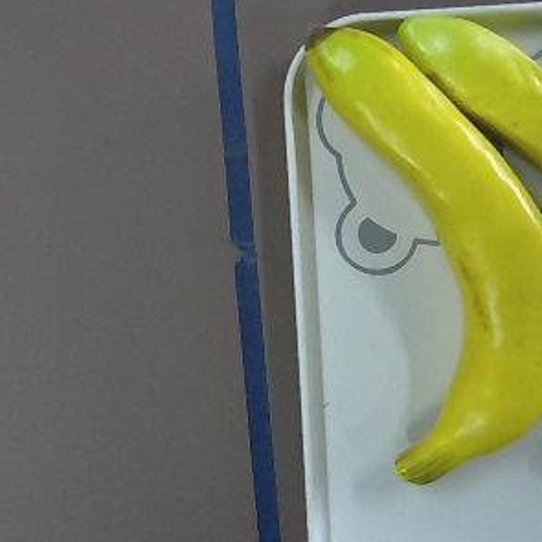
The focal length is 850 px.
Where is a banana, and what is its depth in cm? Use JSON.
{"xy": [495, 234], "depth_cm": 33.6}
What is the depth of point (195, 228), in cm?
37.1
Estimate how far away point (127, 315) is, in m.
0.375
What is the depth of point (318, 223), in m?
0.369
